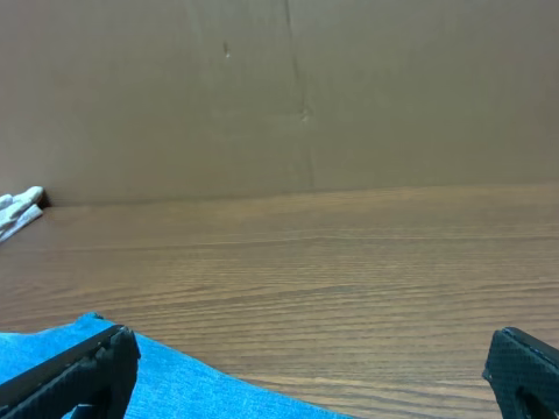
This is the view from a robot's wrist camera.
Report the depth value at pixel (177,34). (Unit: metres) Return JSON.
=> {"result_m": 0.565}
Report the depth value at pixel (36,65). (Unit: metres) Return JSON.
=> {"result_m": 0.643}
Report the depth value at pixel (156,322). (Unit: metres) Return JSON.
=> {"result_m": 0.402}
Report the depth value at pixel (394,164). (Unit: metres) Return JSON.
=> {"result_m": 0.583}
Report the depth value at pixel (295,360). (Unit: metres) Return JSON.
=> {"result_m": 0.325}
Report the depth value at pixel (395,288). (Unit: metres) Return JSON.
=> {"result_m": 0.385}
